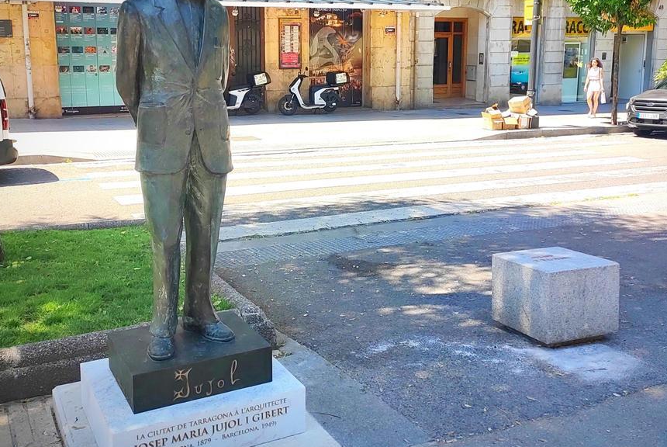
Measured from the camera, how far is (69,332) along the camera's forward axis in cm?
502

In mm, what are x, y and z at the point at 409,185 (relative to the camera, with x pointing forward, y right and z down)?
(11675, 1150, -584)

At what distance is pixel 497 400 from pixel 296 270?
3.07 m

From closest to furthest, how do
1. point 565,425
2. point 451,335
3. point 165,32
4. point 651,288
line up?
1. point 165,32
2. point 565,425
3. point 451,335
4. point 651,288

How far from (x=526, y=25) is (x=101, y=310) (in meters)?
25.1

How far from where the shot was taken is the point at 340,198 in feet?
34.9

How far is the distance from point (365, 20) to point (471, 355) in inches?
829

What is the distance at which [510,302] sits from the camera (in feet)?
18.6

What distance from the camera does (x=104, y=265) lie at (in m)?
6.70

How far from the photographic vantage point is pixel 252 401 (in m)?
3.89

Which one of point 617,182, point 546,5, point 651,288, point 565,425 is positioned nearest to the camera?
point 565,425

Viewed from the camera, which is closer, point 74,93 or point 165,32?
point 165,32

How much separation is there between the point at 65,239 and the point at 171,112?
441cm

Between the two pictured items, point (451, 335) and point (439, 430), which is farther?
point (451, 335)

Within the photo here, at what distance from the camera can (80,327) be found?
5095mm

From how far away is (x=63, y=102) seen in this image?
21553 mm

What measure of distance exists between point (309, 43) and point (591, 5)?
28.6ft

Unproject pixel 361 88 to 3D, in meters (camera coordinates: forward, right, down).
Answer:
(25.55, 0.92, -4.48)

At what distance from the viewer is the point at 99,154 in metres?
14.7

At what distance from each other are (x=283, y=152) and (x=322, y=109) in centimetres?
843

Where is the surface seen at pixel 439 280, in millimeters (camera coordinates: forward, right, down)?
(7025, 966, 519)

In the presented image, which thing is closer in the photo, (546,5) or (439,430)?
(439,430)

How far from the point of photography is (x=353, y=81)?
2530 centimetres
